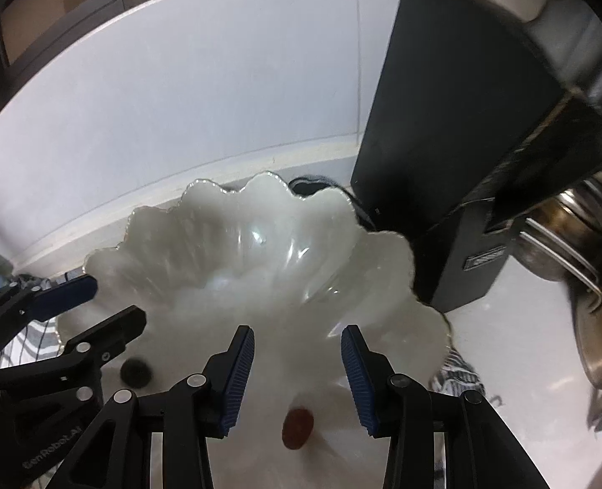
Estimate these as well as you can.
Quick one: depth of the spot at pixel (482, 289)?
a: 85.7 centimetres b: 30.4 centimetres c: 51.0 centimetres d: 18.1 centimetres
d
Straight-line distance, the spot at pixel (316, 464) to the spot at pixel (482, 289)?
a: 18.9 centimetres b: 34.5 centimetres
a
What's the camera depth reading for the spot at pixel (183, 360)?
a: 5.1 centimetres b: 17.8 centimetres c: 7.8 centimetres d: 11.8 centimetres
b
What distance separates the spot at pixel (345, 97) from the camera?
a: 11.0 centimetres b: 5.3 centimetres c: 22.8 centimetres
c
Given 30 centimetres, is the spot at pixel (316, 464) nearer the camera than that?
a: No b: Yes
b
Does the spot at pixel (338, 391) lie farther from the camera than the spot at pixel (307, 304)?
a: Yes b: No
b
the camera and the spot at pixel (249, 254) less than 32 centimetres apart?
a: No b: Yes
b
